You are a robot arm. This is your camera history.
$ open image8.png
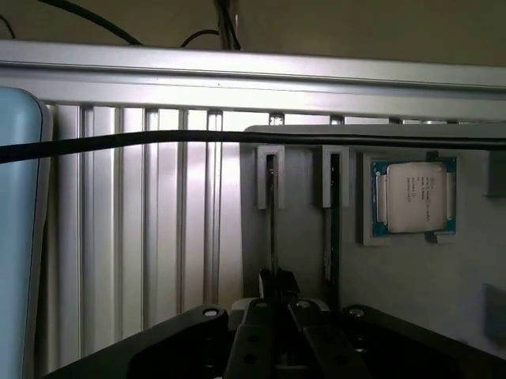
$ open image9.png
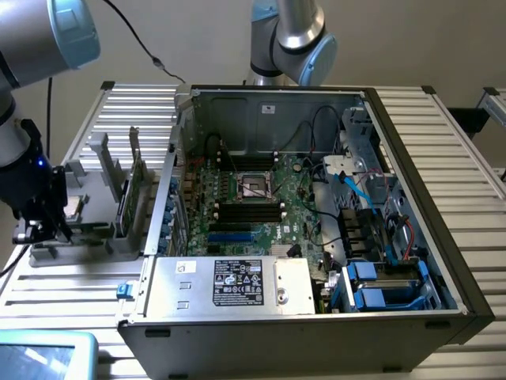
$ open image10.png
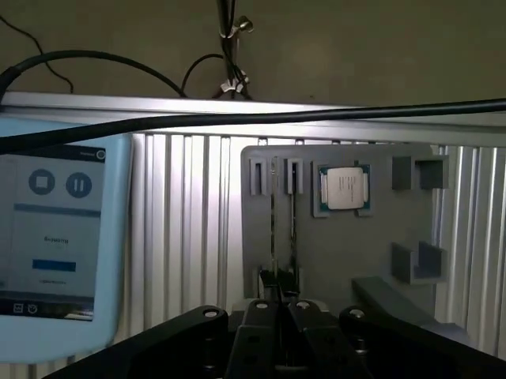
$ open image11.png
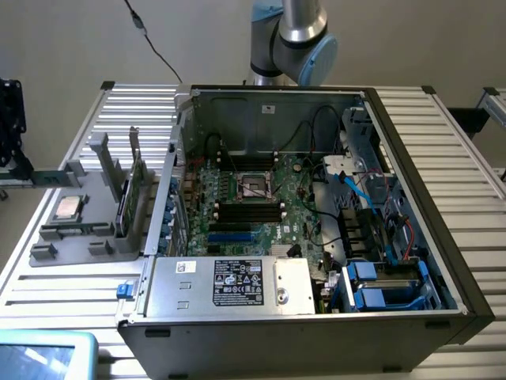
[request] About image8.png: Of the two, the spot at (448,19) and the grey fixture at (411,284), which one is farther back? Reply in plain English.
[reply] The spot at (448,19).
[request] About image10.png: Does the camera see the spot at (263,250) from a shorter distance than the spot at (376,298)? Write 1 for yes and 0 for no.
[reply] 0
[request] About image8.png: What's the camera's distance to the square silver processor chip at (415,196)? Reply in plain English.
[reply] Looks like 18.3 centimetres.
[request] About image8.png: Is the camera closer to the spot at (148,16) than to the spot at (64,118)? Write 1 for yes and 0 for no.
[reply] 0
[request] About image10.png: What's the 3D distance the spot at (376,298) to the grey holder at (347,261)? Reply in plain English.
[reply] Roughly 5.6 centimetres in a straight line.
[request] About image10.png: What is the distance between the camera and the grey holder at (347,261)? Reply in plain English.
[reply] I'd say 33.3 centimetres.
